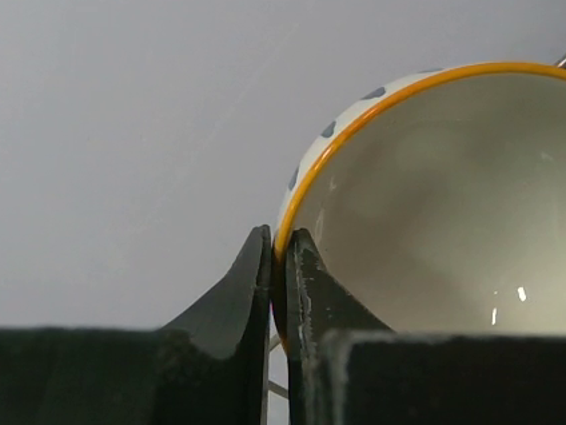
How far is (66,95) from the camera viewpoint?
298 millimetres

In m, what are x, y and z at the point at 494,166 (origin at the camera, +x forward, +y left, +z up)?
(0.154, -0.063, 0.014)

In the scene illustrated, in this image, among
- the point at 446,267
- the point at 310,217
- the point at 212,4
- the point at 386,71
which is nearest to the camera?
the point at 310,217

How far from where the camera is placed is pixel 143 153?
319mm

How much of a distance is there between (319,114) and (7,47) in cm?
18.0

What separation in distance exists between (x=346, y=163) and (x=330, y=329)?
0.075 metres

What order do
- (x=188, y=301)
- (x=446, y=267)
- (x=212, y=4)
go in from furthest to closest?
(x=188, y=301), (x=212, y=4), (x=446, y=267)

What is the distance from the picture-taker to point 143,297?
0.381 meters

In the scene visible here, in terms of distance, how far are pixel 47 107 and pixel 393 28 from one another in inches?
8.02

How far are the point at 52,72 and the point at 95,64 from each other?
0.025m

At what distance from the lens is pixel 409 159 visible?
154 mm

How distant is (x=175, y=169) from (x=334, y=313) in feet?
0.825

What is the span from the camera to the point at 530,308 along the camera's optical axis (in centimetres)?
16.3

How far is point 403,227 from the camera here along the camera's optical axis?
163 mm

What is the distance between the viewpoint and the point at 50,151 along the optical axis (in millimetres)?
317

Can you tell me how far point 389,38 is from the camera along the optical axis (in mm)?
284

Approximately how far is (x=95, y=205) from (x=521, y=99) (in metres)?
0.275

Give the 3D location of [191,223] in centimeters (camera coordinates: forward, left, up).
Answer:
(34.7, 6.0, -0.7)

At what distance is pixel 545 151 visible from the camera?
5.80 inches

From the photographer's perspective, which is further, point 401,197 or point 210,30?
point 210,30

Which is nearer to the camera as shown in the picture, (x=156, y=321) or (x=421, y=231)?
(x=421, y=231)

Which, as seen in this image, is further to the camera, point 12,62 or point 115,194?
point 115,194

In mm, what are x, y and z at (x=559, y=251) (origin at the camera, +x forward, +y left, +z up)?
(159, -84, -12)
